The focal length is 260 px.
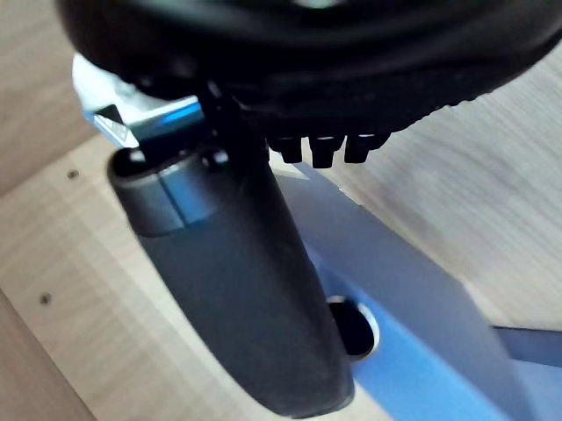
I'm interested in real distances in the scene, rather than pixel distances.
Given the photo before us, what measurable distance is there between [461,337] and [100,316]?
355 mm

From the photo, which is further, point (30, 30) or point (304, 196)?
point (30, 30)

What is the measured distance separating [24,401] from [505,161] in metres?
0.445

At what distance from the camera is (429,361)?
11.0 cm

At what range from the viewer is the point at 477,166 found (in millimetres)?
220

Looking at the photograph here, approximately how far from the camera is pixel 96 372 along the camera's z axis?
0.292 m

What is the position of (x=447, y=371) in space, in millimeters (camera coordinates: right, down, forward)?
(66, 64, 109)

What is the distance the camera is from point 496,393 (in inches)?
4.58

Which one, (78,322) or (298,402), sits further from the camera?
(78,322)

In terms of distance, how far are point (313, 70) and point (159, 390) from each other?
0.368 m

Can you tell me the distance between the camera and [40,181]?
13.19 inches

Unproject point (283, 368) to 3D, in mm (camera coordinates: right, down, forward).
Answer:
(-1, 40, 69)

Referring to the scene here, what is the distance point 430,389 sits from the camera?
4.37 inches

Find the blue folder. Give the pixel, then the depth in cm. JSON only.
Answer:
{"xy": [413, 341], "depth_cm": 10.9}

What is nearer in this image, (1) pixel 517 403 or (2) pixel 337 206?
(1) pixel 517 403

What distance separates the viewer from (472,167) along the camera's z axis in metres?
0.223

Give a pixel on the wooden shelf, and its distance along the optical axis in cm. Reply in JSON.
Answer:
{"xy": [80, 260], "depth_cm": 32.1}

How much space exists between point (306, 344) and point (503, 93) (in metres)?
0.206

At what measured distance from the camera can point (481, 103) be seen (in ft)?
0.610
